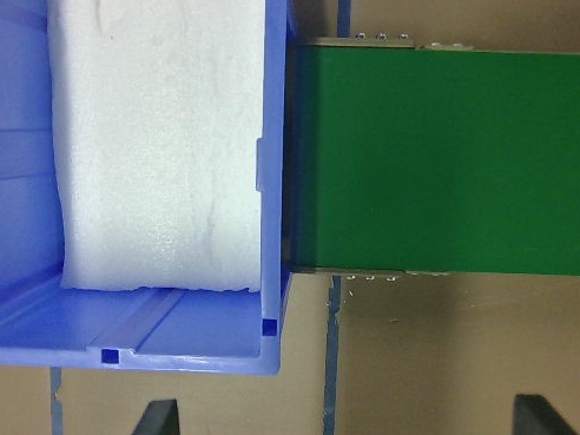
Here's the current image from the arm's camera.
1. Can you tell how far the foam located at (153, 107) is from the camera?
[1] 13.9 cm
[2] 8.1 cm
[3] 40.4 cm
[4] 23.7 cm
3
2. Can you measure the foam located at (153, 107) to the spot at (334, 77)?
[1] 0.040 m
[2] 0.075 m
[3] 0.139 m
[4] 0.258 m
3
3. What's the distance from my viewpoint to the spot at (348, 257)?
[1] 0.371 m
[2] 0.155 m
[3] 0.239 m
1
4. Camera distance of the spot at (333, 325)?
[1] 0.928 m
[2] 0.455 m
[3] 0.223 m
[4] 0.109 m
2
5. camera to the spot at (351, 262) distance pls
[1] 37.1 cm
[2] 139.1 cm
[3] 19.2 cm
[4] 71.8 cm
1
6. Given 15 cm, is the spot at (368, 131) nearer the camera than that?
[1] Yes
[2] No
2
